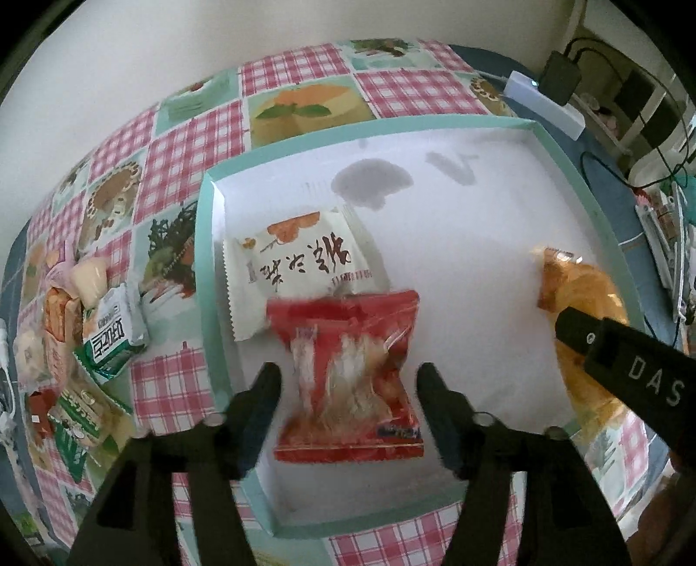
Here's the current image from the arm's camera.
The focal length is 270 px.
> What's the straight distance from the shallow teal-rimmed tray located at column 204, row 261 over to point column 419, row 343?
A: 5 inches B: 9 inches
A
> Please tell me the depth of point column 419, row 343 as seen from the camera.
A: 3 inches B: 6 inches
B
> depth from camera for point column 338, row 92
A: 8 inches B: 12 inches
A
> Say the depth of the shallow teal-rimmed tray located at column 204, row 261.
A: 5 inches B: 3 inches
A
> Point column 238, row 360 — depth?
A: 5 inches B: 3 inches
A
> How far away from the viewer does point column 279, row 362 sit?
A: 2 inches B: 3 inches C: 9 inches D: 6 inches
D
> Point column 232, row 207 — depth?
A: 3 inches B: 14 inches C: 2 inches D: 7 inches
D
